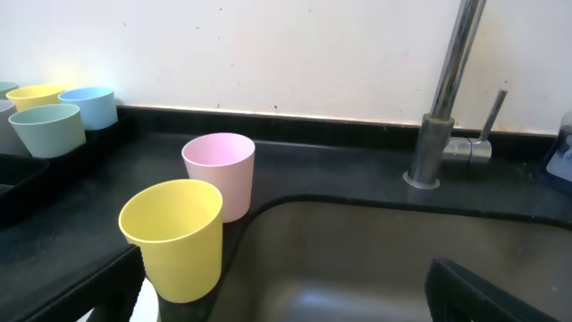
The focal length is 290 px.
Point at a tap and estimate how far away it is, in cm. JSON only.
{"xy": [438, 147], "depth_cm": 36.8}
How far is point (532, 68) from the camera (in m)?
0.415
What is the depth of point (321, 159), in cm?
46.6
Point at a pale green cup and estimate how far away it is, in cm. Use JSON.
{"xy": [48, 125], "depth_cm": 36.7}
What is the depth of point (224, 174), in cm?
29.4
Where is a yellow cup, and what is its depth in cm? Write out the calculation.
Location: (170, 217)
Edges: (170, 181), (170, 300)
Size in pixels = 300 − 181 = 119 px
True size ≈ 9.9 cm
Depth = focal length × true size ÷ size in pixels = 290 × 9.9 ÷ 119 = 24.1 cm
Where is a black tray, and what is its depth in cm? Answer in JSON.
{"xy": [37, 178], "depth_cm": 34.3}
